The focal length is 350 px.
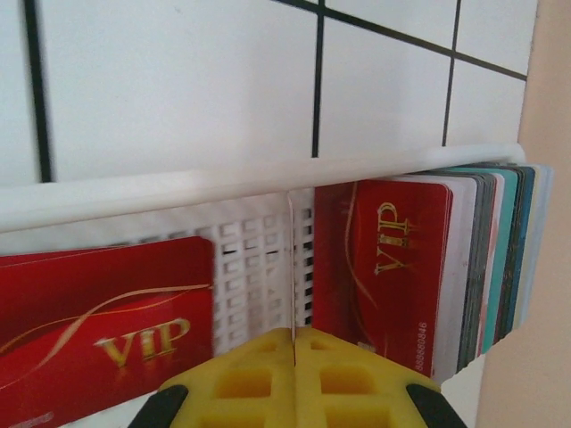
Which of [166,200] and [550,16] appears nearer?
[166,200]

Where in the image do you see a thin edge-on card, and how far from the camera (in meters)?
(292, 250), 0.149 meters

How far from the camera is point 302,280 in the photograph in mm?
155

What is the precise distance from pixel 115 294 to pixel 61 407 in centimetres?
3.7

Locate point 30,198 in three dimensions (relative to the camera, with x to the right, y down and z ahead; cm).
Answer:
(-6.8, -0.5, 9.3)

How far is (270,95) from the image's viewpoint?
138 mm

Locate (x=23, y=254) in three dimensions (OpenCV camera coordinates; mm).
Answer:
(-72, 10, 95)

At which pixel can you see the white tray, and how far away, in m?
[223, 189], 0.122 m

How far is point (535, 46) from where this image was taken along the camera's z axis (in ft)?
0.851

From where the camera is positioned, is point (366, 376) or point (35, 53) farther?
point (35, 53)

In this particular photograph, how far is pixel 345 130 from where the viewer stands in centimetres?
16.4

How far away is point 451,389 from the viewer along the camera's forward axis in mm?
272

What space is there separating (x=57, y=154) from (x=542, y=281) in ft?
1.135

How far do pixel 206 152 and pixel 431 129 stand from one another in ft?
0.453

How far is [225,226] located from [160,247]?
2.5 cm

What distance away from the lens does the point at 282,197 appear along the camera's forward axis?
0.143m

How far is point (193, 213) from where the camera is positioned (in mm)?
124

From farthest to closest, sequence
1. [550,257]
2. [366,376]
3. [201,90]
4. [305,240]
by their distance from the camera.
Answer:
1. [550,257]
2. [305,240]
3. [201,90]
4. [366,376]

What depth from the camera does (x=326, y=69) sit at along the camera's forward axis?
15.2cm
